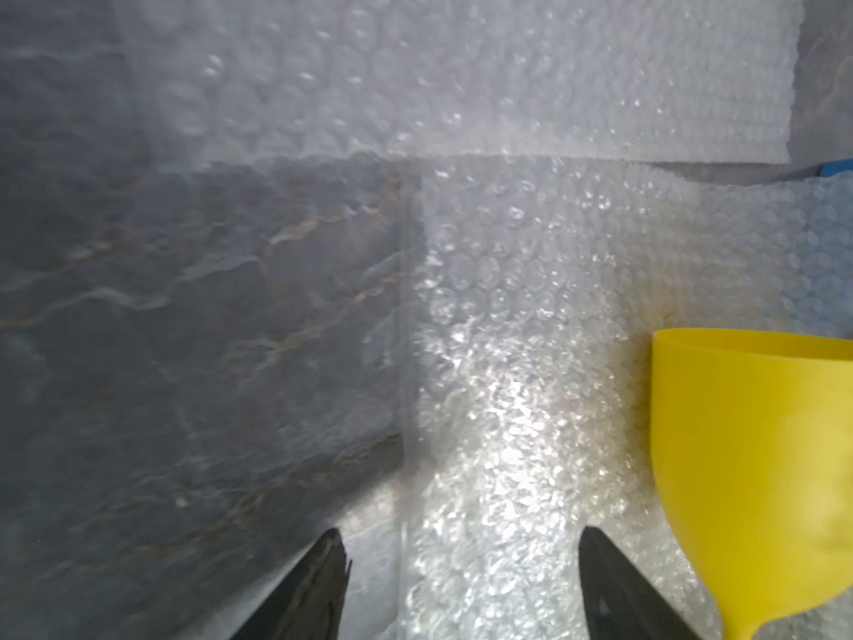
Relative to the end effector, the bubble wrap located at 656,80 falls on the right.
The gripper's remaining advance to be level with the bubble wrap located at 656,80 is 11.9 cm.
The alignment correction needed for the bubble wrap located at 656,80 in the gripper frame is 8.1 cm right and 10.7 cm up.
